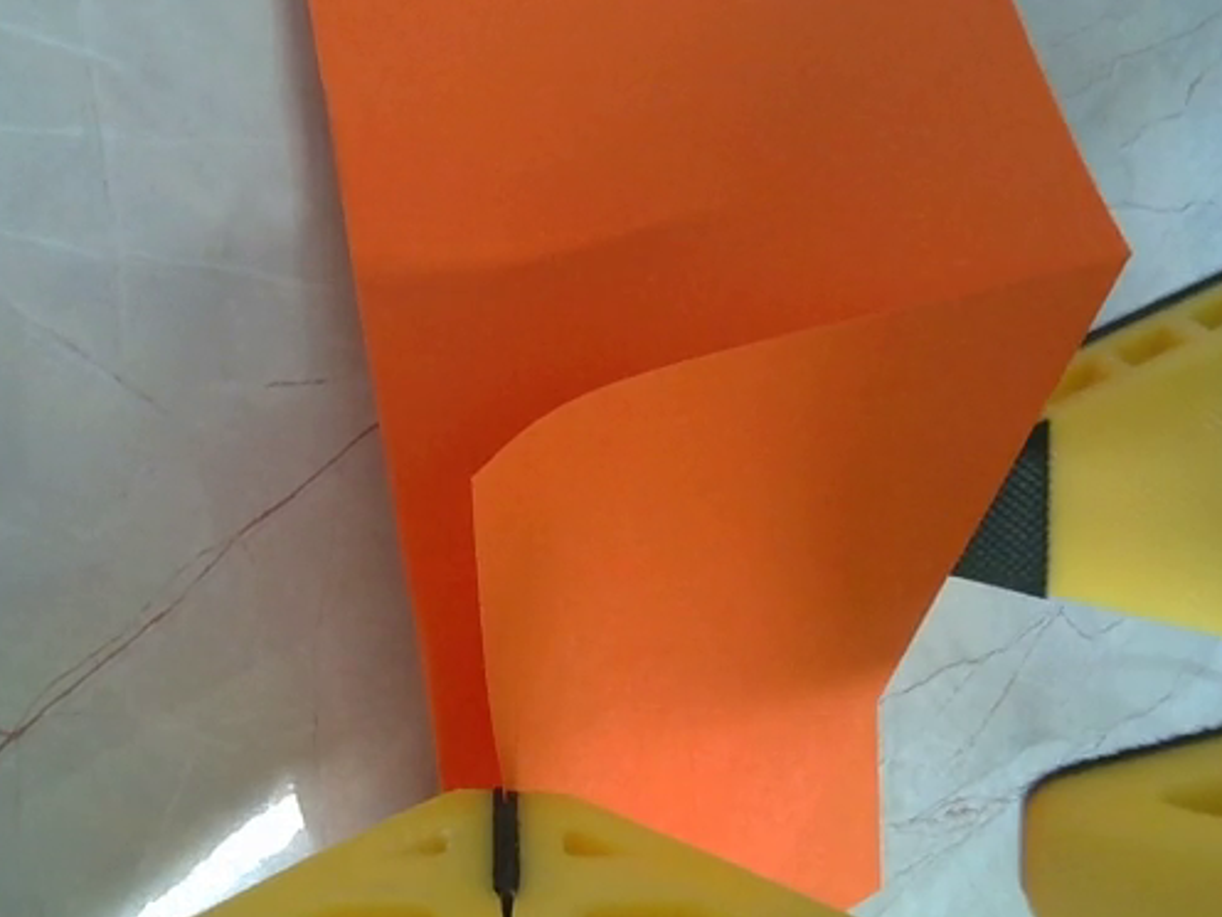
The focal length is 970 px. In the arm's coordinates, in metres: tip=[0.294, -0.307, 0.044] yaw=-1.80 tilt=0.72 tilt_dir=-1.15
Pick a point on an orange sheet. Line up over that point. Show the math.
Orange sheet: at (715, 156)
Spot straight below the gripper: (382, 773)
Offset right in the image ≈ 0.046 m
Offset up in the image ≈ 0.077 m
Image right, in the arm's axes = (cos(yaw), sin(yaw)) = (cos(-1.80), sin(-1.80)) = (-0.227, -0.974)
Image up, in the arm's axes = (-sin(yaw), cos(yaw)) = (0.974, -0.227)
Move = offset right × image right + offset up × image up = 0.046 × (-0.227, -0.974) + 0.077 × (0.974, -0.227) = (0.065, -0.062) m
New position = tip + move = (0.294, -0.307) + (0.065, -0.062) = (0.359, -0.369) m
Length of the move = √(0.065² + (-0.062)²) = 0.090 m
Lined up before the move (within 0.02 m)? 0.090 ≥ 0.02, so no
